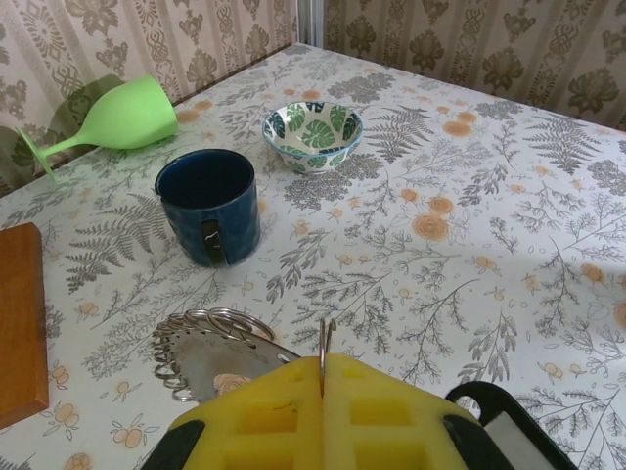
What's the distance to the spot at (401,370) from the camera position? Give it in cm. 31.0cm.
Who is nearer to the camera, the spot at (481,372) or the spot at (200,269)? The spot at (481,372).
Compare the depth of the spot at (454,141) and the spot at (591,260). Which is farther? The spot at (454,141).
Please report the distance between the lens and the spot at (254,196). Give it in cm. 35.7cm.
